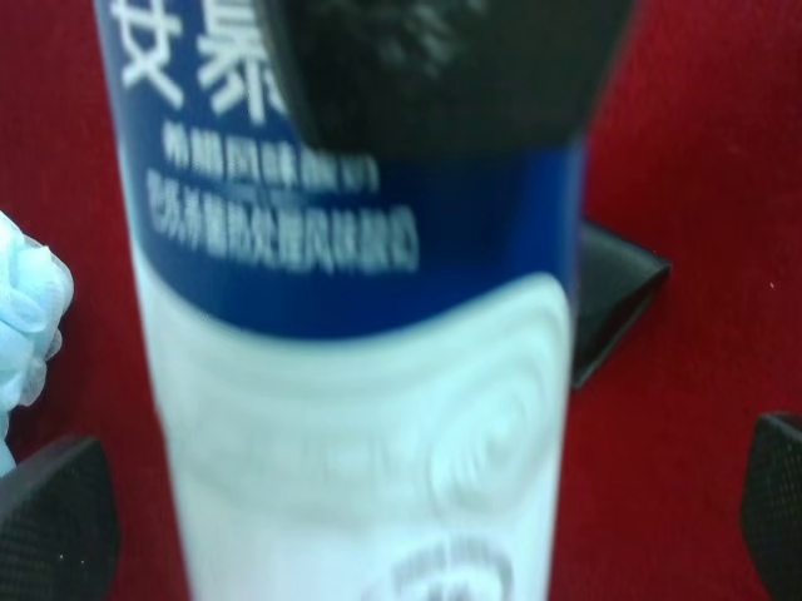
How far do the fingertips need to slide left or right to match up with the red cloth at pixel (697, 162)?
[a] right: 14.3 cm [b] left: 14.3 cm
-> [a]
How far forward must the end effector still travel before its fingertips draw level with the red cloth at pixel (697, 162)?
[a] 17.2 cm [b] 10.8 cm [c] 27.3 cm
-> [c]
